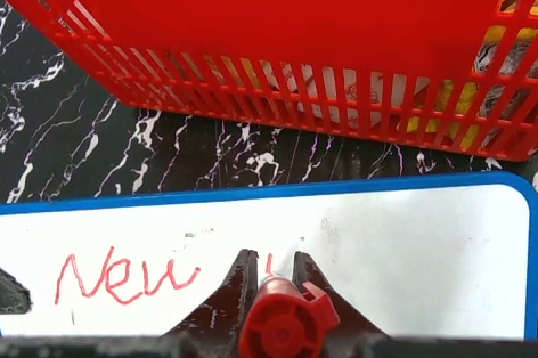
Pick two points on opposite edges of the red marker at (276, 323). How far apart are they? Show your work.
Real size ≈ 1.4 cm
Opposite edges: (250, 309), (322, 349)
Size in pixels = √((322 - 250)² + (349 - 309)²) = 82 px
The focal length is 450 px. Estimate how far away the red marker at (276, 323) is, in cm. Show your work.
Distance from the camera = focal length · real size / size in pixels = 450 · 1.4 / 82 = 7.7 cm
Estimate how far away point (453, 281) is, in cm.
21.3
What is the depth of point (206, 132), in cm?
42.9
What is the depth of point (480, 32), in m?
0.231
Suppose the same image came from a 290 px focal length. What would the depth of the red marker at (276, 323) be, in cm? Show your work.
Distance from the camera = focal length · real size / size in pixels = 290 · 1.4 / 82 = 5.0 cm
